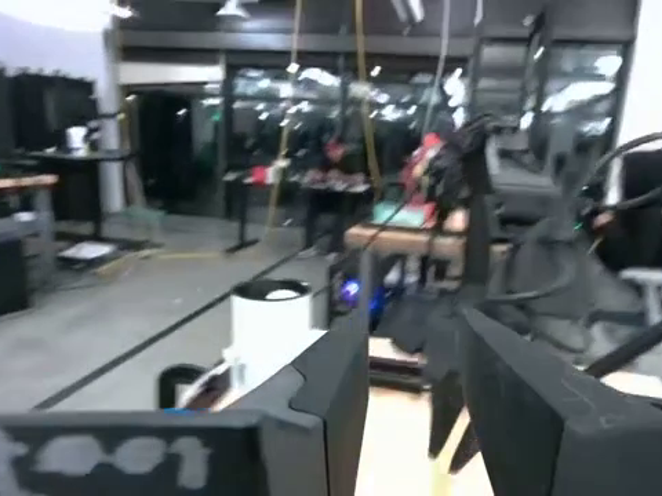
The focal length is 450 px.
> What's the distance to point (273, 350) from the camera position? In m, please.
0.58
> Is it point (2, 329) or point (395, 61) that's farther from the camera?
point (395, 61)
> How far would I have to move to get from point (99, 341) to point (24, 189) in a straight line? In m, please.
1.34
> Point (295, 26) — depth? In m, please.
4.44
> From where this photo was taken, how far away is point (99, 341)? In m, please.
2.65
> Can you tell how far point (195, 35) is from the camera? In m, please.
4.78
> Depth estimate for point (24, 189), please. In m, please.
3.24
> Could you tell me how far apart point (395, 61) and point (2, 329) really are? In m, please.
3.66
